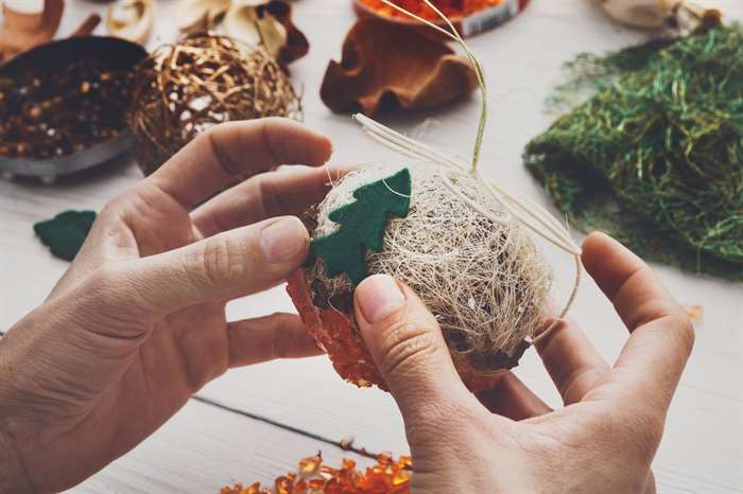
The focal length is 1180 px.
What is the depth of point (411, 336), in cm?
34.2
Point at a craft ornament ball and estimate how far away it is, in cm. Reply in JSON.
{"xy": [436, 267], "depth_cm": 35.9}
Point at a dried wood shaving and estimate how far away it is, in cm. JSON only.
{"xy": [394, 71], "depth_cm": 59.4}
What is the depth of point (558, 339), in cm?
42.6
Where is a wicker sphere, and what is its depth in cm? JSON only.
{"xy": [204, 93], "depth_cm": 49.6}
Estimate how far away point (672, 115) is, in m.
0.53
